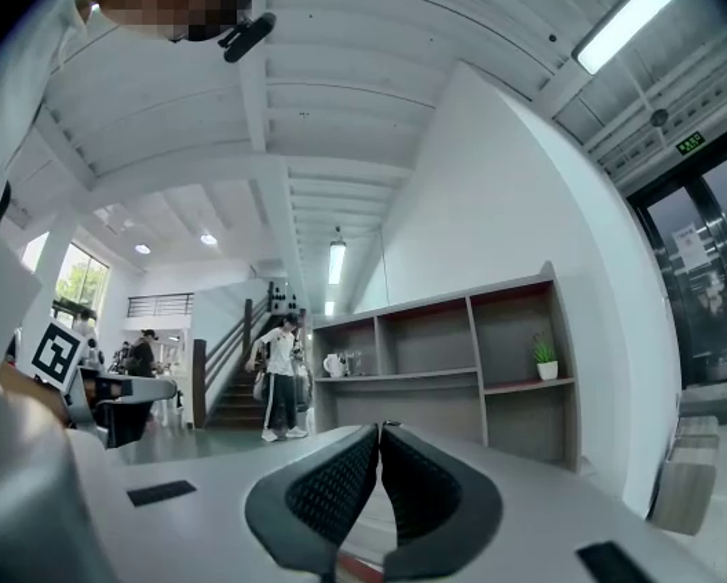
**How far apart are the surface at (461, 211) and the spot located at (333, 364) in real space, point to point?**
1.06 metres.

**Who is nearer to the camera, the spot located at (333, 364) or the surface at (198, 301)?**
The spot located at (333, 364).

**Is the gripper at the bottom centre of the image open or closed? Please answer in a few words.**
Closed, with fingertips together.

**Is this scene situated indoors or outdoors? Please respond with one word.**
Indoors

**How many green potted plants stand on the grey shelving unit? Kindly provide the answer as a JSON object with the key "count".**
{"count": 1}

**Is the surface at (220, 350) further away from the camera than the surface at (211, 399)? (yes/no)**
Yes.

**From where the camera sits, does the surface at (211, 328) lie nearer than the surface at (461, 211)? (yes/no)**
No.

